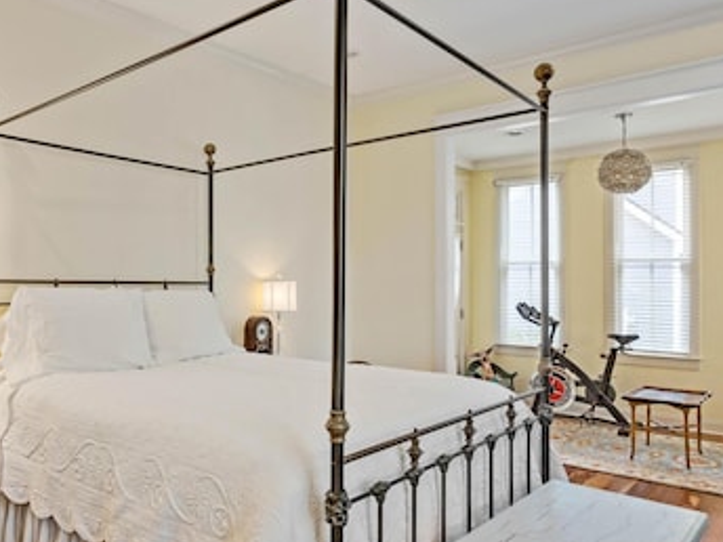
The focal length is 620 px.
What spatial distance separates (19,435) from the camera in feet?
7.68

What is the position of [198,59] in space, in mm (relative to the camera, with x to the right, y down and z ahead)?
(-1104, -1415, 4063)

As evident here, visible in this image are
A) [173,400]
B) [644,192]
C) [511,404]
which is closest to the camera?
[173,400]

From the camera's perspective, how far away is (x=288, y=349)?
15.6 feet

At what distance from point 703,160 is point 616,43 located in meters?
2.59

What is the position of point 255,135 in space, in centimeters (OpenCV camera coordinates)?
(-80, -99, 451)

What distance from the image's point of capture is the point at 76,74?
328 centimetres

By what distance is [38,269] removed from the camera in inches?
121

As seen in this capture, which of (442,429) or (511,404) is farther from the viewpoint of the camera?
(511,404)

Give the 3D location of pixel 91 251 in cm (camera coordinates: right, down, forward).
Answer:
(-154, -11, 333)

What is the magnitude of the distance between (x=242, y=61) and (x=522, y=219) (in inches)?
158

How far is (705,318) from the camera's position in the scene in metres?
6.36

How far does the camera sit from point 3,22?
9.59 ft

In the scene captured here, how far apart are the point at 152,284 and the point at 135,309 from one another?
0.59 m

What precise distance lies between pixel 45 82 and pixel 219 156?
1.30m

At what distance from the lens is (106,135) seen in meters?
3.43

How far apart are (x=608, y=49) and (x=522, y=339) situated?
366cm

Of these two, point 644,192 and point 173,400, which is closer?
point 173,400

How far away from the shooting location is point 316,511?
1601 mm

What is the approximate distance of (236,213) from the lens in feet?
14.2

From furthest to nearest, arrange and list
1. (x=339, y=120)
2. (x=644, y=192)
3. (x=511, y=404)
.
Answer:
(x=644, y=192)
(x=511, y=404)
(x=339, y=120)

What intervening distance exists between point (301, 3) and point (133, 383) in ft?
7.88
